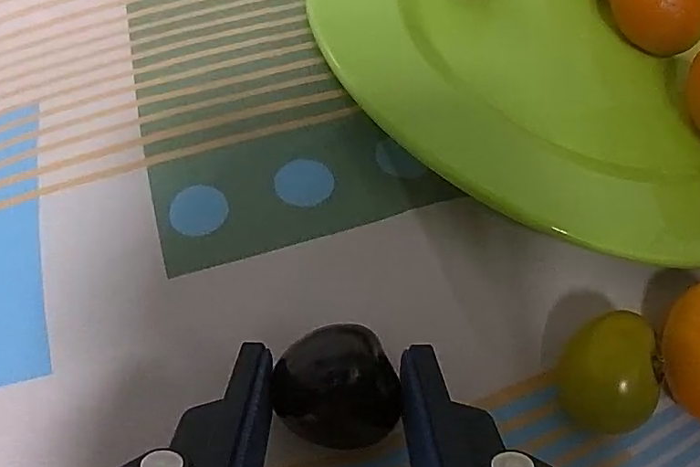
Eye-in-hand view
1. If this photo were placed immediately to the right of another photo, would the green plate at [517, 90] be closer to the join than to this photo's outer edge?
No
2. With x increasing toward the image's left edge, which of the dark fruit at [334, 387] or the yellow-green fruit at [608, 387] has the larger x?
The dark fruit
3. From the camera's view, to catch the yellow-green fruit at [608, 387] before it topples sideways into the dark fruit at [334, 387], put the support on its left or right side?
Left
4. Suppose you trimmed away the left half of the picture. Would most of the green plate at [517, 90] remain?
Yes
